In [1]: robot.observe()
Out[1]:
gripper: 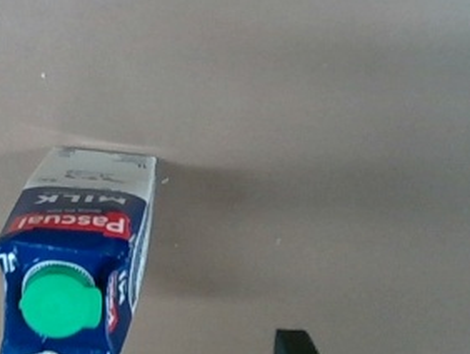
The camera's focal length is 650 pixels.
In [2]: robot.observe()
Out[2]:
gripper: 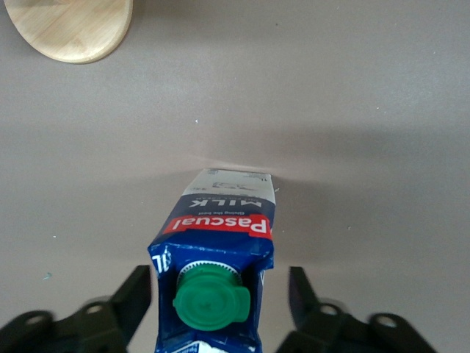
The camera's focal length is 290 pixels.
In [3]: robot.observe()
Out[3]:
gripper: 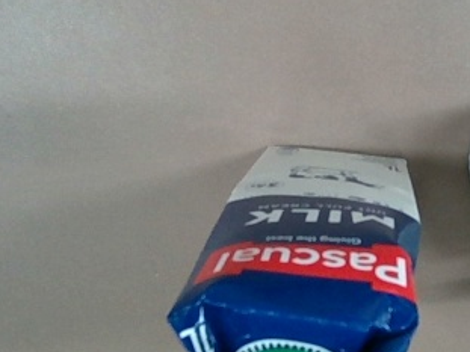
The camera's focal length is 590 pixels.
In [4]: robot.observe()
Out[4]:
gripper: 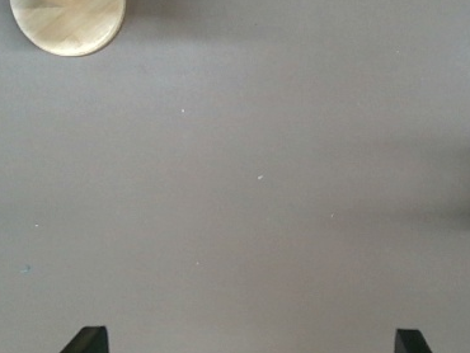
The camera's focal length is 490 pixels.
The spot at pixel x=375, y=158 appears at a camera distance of 54.8 centimeters.
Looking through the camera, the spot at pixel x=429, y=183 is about 54.6 centimeters away.
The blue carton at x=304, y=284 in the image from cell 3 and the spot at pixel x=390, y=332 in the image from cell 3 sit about 2.4 centimeters from each other.
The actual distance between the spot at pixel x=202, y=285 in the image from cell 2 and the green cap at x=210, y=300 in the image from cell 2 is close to 0.8 centimeters.
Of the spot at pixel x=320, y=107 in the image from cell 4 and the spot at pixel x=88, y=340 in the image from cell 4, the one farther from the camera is the spot at pixel x=320, y=107 in the image from cell 4.
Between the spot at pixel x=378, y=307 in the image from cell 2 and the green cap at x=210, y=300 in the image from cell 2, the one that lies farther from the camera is the spot at pixel x=378, y=307 in the image from cell 2.
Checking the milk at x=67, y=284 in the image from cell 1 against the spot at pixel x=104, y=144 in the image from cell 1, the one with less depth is the milk at x=67, y=284 in the image from cell 1.
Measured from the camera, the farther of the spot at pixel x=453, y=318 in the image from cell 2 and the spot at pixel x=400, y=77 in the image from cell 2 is the spot at pixel x=453, y=318 in the image from cell 2.
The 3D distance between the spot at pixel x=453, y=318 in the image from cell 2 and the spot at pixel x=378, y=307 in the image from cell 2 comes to 9.2 centimeters.
